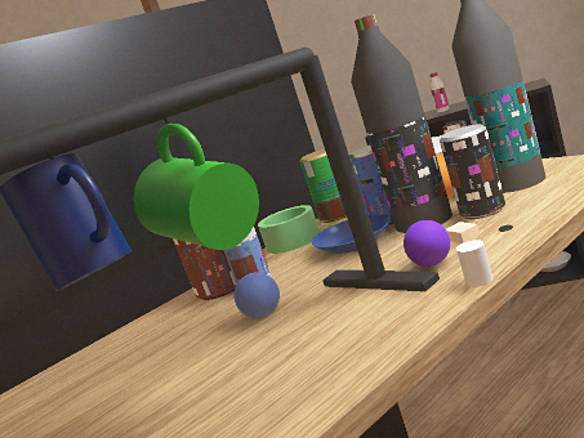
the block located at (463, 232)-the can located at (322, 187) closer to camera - The block
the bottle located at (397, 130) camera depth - 84.2 cm
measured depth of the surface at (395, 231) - 91.8 cm
